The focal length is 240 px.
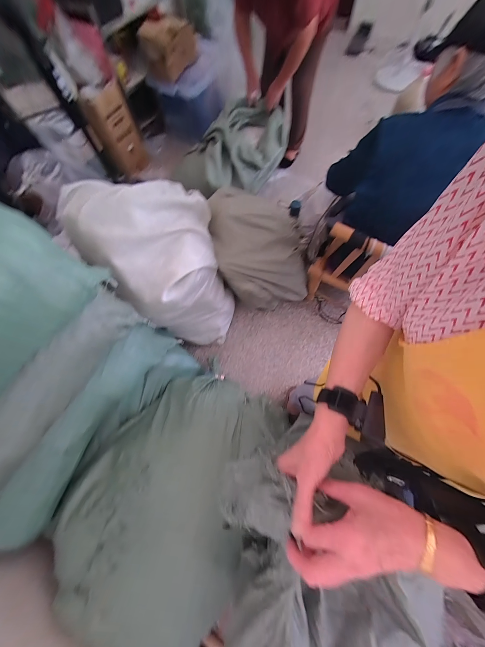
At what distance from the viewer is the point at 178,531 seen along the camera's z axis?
79.4 centimetres

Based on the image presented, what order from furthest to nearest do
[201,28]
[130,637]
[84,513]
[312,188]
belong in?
[312,188] > [201,28] > [84,513] > [130,637]

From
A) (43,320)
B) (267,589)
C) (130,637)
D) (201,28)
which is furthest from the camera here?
(201,28)

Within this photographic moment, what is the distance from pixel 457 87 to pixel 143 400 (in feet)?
4.885

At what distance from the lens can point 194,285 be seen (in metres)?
0.870

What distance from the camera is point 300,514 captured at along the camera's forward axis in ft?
0.960

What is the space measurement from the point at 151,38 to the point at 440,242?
5.819ft

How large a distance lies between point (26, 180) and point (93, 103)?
554 mm

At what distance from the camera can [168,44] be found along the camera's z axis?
48.00 inches

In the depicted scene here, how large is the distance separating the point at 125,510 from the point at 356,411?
87.3 centimetres

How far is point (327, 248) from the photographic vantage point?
1.207m

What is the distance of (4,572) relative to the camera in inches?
29.09

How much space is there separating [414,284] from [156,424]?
92.6 cm

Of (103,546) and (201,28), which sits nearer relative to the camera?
(103,546)

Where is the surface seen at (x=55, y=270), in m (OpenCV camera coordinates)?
(-0.356, -0.100, 0.450)

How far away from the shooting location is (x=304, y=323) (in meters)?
1.433

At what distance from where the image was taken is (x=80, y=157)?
1.407m

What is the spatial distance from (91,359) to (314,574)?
0.696 metres

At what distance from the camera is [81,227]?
0.759 m

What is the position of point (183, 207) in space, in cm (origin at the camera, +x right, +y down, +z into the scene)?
(-21.9, -43.1, 87.8)

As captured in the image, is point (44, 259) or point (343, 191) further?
point (343, 191)

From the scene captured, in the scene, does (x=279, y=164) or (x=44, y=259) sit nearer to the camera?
(x=44, y=259)

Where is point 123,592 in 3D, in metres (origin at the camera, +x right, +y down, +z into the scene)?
(-0.346, 0.781, 0.689)
